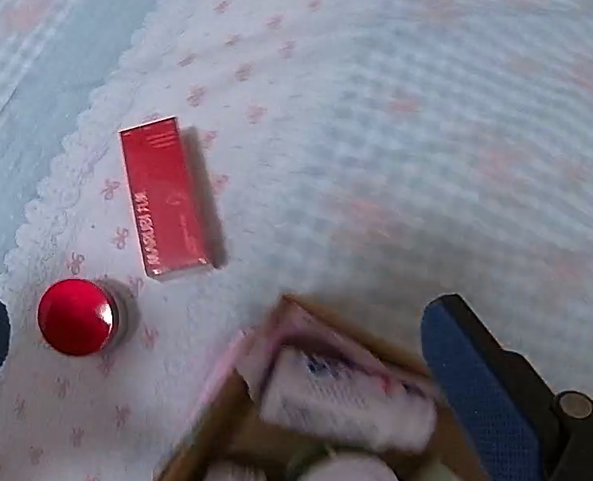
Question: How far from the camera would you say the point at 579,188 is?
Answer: Approx. 36.4 cm

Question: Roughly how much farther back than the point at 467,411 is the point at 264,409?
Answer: Approx. 18.3 cm

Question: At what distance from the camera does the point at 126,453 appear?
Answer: Approx. 30.5 cm

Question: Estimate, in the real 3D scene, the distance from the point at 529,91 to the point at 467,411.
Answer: Approx. 36.6 cm

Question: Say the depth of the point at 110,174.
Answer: Approx. 34.0 cm

